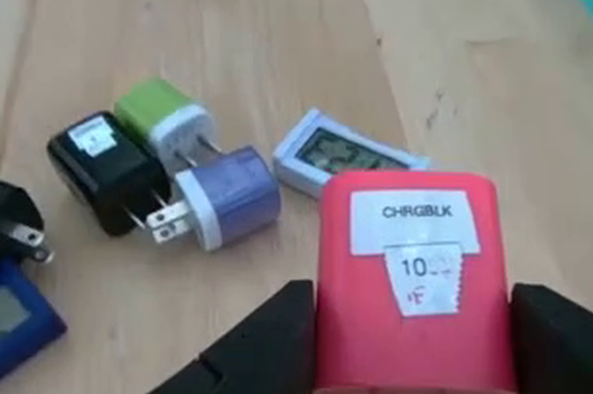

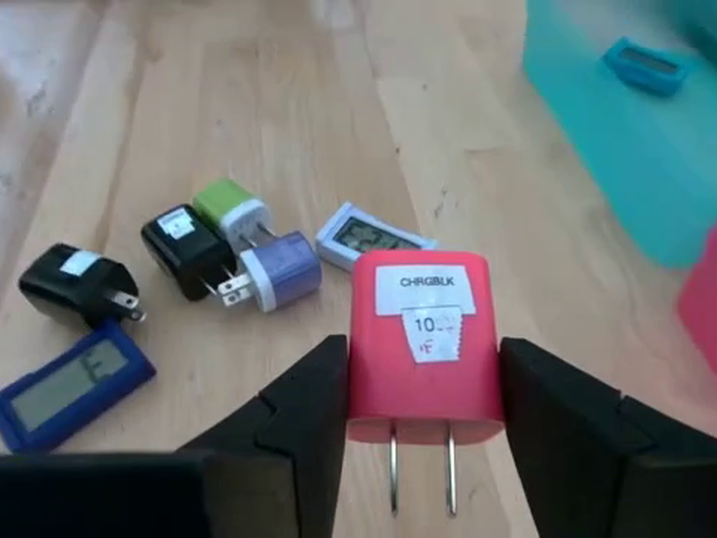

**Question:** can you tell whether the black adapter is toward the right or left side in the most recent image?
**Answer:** left

